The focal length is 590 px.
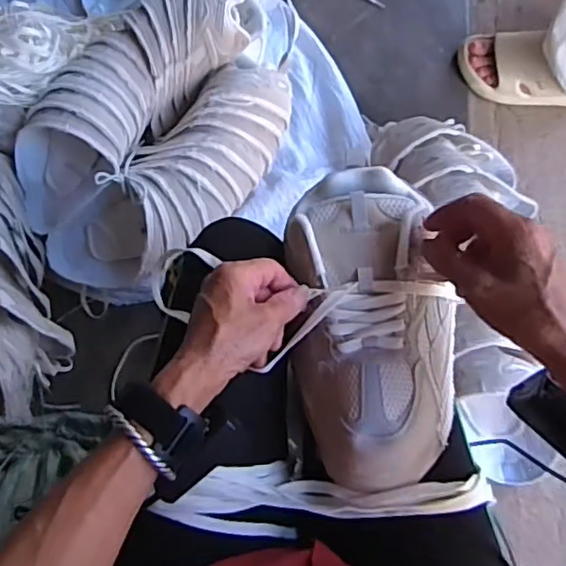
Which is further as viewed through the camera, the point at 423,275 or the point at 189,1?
the point at 189,1

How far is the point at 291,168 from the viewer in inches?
39.86

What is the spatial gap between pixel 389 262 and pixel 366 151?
22.77 inches

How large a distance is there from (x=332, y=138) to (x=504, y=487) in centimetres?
60.6

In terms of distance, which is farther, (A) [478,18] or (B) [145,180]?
(A) [478,18]

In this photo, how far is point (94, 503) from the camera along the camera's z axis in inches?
12.97

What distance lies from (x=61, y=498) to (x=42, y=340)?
0.63 meters

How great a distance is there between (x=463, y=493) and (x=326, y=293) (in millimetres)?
175

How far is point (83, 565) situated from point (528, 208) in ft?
2.87

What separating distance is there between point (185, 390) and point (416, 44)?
3.107 feet

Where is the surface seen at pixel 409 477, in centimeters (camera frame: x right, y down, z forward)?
(8.7, 13.8, 46.9)

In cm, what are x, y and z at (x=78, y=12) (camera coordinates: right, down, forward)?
(-40.9, -54.1, 108.0)

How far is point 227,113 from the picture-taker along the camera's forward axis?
86.1 cm

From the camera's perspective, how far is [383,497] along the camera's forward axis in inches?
18.44

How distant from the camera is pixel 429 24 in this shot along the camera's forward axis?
1.12 metres

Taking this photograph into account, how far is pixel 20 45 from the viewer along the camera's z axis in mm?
829

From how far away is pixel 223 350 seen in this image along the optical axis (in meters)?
0.38

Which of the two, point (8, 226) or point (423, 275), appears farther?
point (8, 226)

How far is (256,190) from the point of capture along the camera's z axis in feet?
3.22

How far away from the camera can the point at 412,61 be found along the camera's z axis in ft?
3.60

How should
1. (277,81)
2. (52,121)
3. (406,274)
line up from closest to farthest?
(406,274)
(52,121)
(277,81)

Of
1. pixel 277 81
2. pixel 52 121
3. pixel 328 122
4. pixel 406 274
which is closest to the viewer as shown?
pixel 406 274

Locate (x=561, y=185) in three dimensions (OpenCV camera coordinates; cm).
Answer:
(46.7, -17.5, 108.8)
